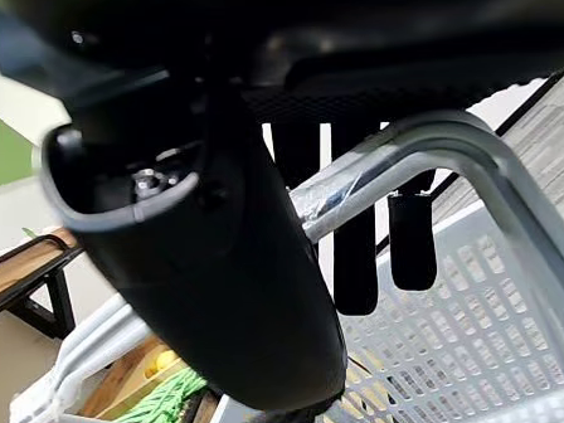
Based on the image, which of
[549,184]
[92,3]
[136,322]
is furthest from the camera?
[549,184]

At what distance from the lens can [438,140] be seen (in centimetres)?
8.5

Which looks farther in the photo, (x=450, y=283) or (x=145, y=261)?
(x=450, y=283)

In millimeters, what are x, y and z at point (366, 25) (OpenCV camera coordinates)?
(13, -27, 57)

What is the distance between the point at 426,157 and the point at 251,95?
1.73 inches

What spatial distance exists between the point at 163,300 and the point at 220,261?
0.040 ft

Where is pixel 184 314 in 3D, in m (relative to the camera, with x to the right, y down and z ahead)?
(-0.017, 0.018, 0.067)

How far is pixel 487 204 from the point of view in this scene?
0.293 feet

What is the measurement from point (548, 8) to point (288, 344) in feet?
0.232

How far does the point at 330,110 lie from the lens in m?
0.080

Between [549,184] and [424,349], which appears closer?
[424,349]

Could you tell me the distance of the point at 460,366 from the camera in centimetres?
32.5

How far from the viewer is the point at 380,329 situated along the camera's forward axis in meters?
0.319

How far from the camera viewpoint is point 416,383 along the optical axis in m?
0.343

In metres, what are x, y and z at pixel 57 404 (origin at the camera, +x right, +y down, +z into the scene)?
(-0.093, 0.081, 0.165)

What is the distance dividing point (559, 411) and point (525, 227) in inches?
12.59

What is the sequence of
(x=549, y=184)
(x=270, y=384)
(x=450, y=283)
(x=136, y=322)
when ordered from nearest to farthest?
(x=270, y=384)
(x=136, y=322)
(x=450, y=283)
(x=549, y=184)

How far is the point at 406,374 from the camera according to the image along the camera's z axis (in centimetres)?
34.0

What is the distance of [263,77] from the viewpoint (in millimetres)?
64

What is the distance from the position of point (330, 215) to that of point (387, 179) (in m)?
0.016

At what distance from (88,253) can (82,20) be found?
0.033 m

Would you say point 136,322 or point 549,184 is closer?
point 136,322

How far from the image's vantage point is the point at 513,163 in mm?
87
